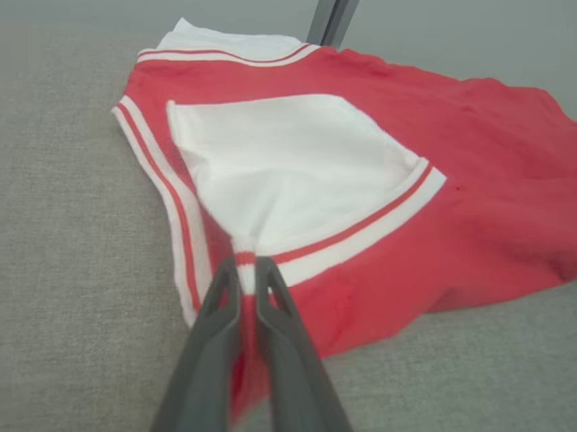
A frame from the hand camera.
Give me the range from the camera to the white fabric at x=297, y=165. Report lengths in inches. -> The camera is 6.6 in from the white fabric at x=297, y=165.
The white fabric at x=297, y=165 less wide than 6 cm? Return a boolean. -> False
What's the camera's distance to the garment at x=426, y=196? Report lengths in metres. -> Estimated at 0.176 m.
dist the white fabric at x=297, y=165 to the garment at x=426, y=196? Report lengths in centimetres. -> Approximately 7.2 cm.
